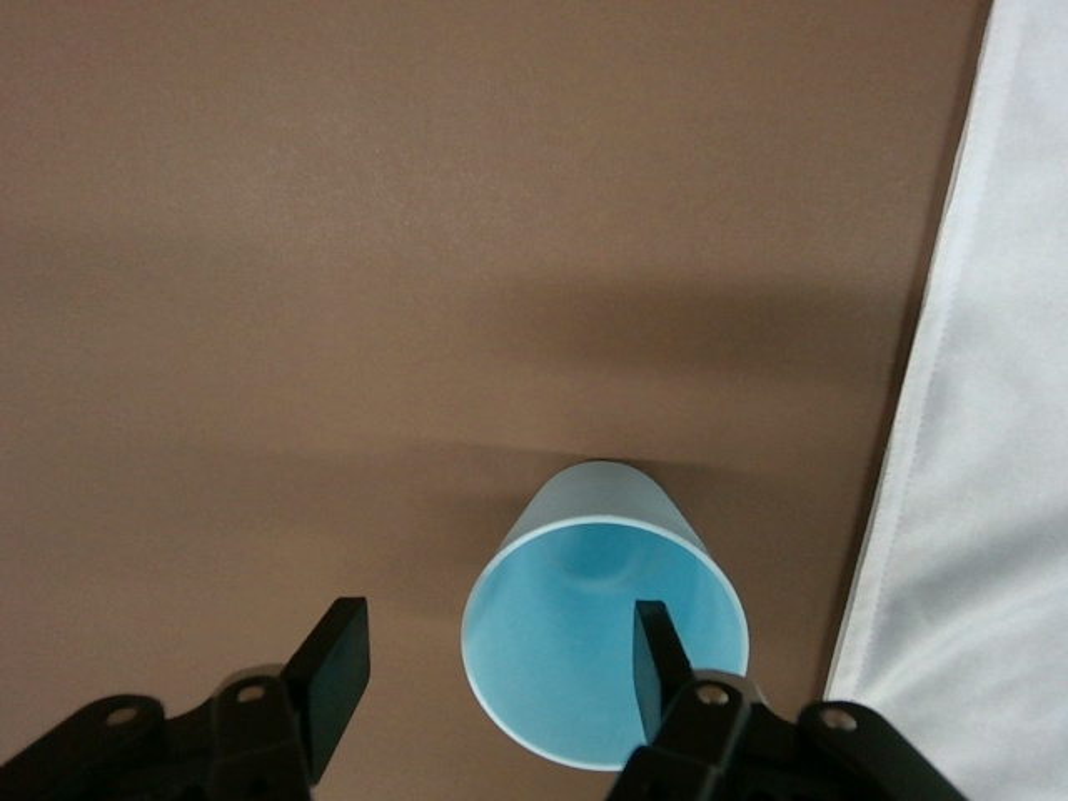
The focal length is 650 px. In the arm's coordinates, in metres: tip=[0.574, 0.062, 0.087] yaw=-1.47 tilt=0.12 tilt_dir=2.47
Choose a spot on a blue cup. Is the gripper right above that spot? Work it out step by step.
Blue cup: at (603, 541)
Going straight down, the gripper lands at: (533, 523)
Gap right in the picture ≈ 0.027 m
Gap up in the picture ≈ -0.008 m
Picture right, in the arm's axes = (cos(yaw), sin(yaw)) = (cos(-1.47), sin(-1.47)) = (0.101, -0.995)
Picture up, in the arm's axes = (-sin(yaw), cos(yaw)) = (0.995, 0.101)
Move = gap right · picture right + gap up · picture up = 0.027 · (0.101, -0.995) + (-0.008) · (0.995, 0.101) = (-0.005, -0.028) m
Target = tip + move = (0.574, 0.062) + (-0.005, -0.028) = (0.569, 0.034) m
Length of the move = √((-0.005)² + (-0.028)²) = 0.028 m
Lined up (within 0.02 m)? 0.028 ≥ 0.02, so no
